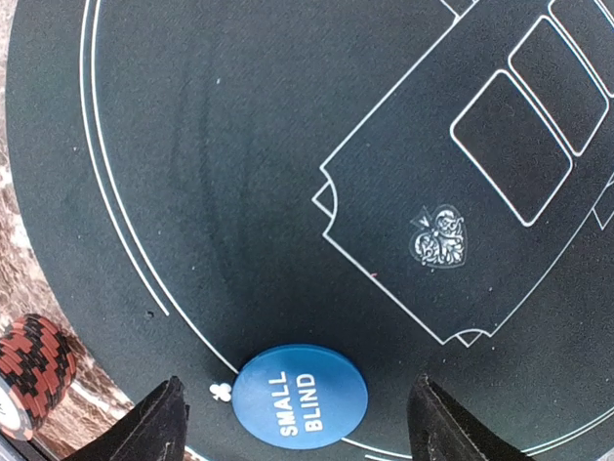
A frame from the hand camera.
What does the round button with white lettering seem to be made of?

Smooth, hard plastic

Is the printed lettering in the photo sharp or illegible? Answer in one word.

Sharp

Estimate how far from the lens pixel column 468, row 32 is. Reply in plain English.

Its depth is about 8.8 cm.

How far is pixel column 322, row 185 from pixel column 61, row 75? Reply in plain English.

About 10.4 cm apart.

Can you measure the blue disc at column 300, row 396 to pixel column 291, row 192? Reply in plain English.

About 6.9 cm, straight-line.

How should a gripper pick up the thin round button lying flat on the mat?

Grip it gently by opposite edges, keeping the fingertips low without scraping the mat.

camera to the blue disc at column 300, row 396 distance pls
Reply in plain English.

I'd estimate 10.7 cm.

